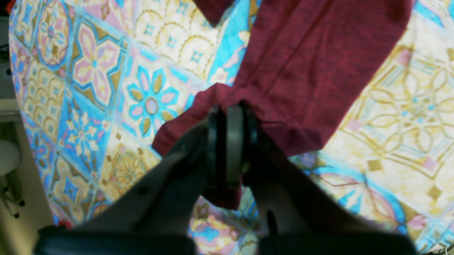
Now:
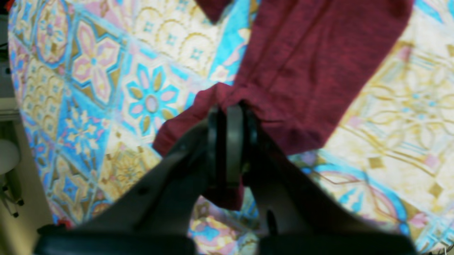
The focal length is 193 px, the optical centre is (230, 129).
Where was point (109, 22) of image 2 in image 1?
[110, 25]
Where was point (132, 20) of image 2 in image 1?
[132, 22]
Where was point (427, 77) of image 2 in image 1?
[427, 81]
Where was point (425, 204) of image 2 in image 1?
[423, 206]
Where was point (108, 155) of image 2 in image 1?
[108, 156]
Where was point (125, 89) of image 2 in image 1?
[125, 91]
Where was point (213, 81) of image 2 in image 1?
[213, 83]
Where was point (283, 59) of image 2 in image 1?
[282, 62]
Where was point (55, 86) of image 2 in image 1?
[56, 88]
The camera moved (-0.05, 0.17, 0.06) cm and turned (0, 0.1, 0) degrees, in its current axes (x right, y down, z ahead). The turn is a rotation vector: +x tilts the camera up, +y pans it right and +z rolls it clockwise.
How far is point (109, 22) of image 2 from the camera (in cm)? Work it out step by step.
Match in image 1: (110, 25)
Lens distortion: small
With the camera's turn undone = (110, 25) rotated by (0, -0.1, 0) degrees = (110, 25)
Parallax in y = 25 - 22 = 3 px, too small to triangulate
Estimated depth ≈ 19.1 cm
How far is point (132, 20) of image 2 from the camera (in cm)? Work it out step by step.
Match in image 1: (132, 22)
Lens distortion: small
With the camera's turn undone = (132, 22) rotated by (0, -0.1, 0) degrees = (132, 22)
Parallax in y = 22 - 20 = 2 px, too small to triangulate
Estimated depth ≈ 18.0 cm
